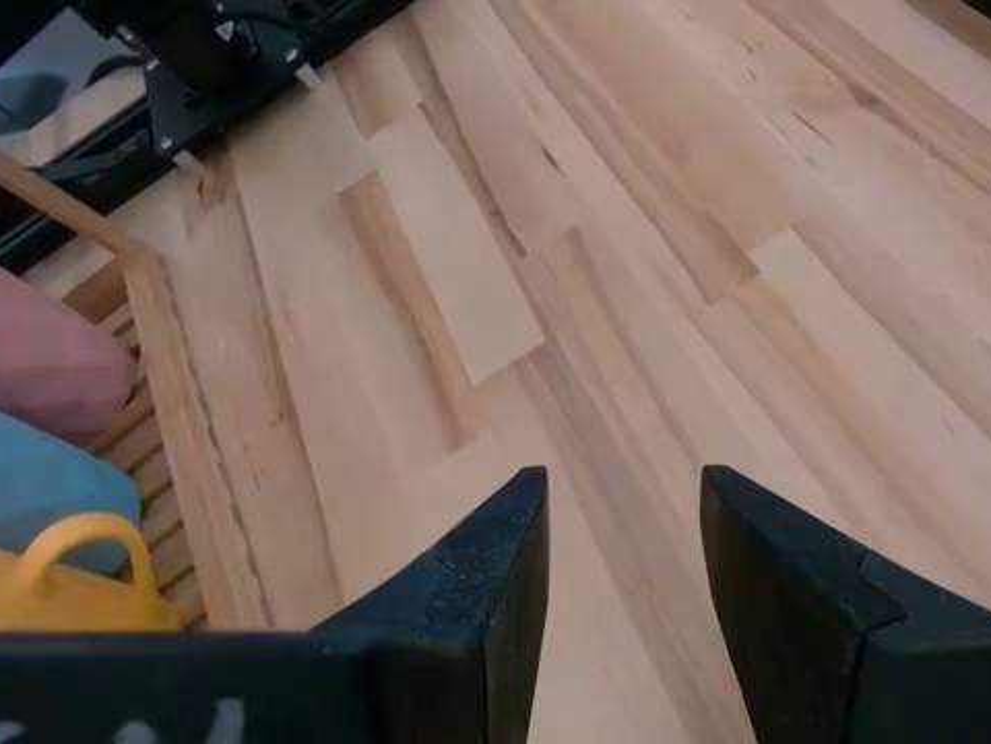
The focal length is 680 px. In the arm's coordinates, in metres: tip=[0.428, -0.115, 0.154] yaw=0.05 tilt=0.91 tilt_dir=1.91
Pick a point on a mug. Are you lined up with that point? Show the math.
Mug: at (7, 344)
Where the gripper would land if it went straight down: (755, 629)
Gap right in the picture: about -0.335 m
Gap up in the picture: about 0.138 m
Picture right, in the arm's axes = (cos(yaw), sin(yaw)) = (cos(0.05), sin(0.05)) = (0.999, 0.050)
Picture up, in the arm's axes = (-sin(yaw), cos(yaw)) = (-0.050, 0.999)
Move = gap right * picture right + gap up * picture up = -0.335 * (0.999, 0.050) + 0.138 * (-0.050, 0.999) = (-0.342, 0.121) m
Goal = tip + move = (0.428, -0.115) + (-0.342, 0.121) = (0.086, 0.006) m
Length of the move = sqrt((-0.342)^2 + 0.121^2) = 0.363 m
Lined up (within 0.02 m)? 0.363 >= 0.02, so no
